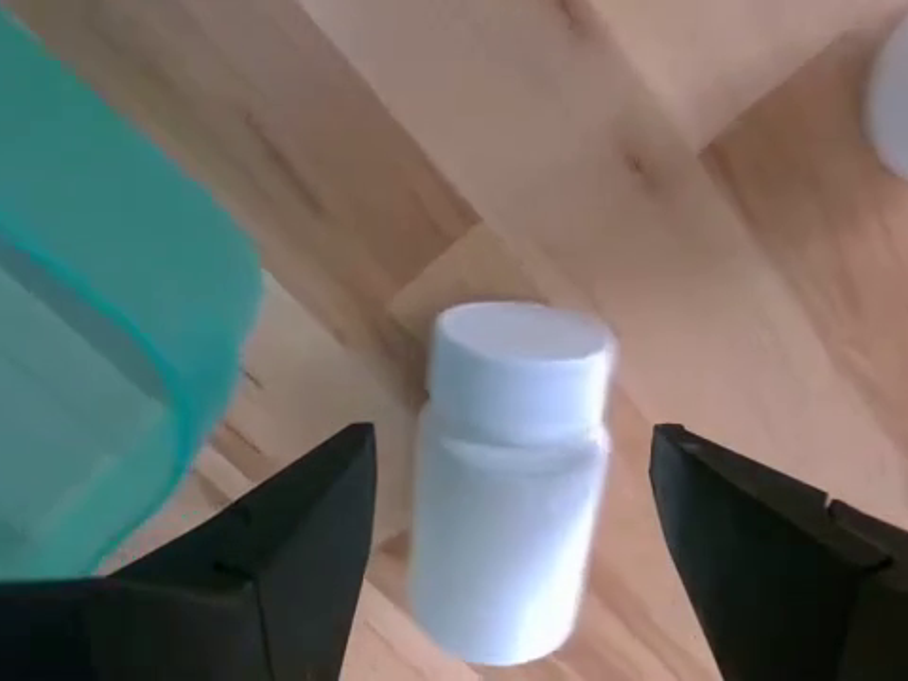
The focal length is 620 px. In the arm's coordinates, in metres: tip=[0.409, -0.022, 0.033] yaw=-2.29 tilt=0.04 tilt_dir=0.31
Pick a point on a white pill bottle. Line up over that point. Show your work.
White pill bottle: at (509, 481)
Going straight down, the gripper lands at: (524, 431)
Offset right in the picture ~ -0.003 m
Offset up in the picture ~ -0.010 m
Picture right, in the arm's axes = (cos(yaw), sin(yaw)) = (cos(-2.29), sin(-2.29)) = (-0.659, -0.752)
Picture up, in the arm's axes = (-sin(yaw), cos(yaw)) = (0.752, -0.659)
Move = offset right * picture right + offset up * picture up = -0.003 * (-0.659, -0.752) + (-0.010) * (0.752, -0.659) = (-0.006, 0.009) m
Target = tip + move = (0.409, -0.022) + (-0.006, 0.009) = (0.403, -0.013) m
Distance to move = sqrt((-0.006)**2 + 0.009**2) = 0.011 m
Lined up before moving (within 0.02 m)? 0.011 < 0.02, so yes
